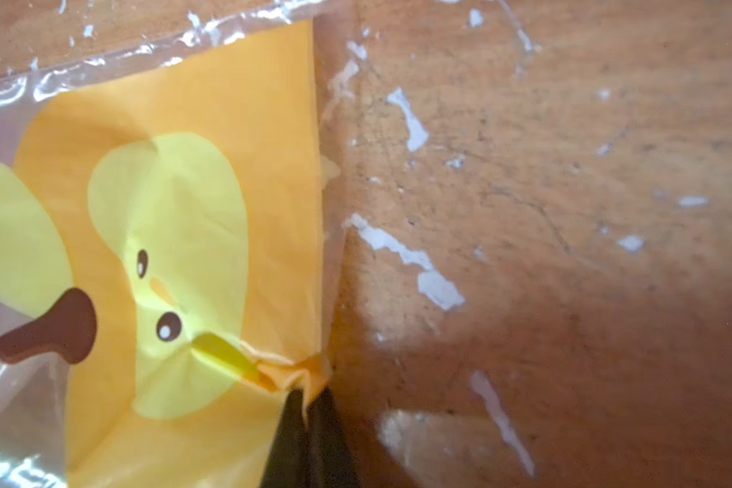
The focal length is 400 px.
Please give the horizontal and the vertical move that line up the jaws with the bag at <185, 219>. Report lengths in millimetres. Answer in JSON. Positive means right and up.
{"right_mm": -36, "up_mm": 30}
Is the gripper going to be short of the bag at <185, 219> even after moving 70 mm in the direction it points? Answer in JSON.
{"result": false}
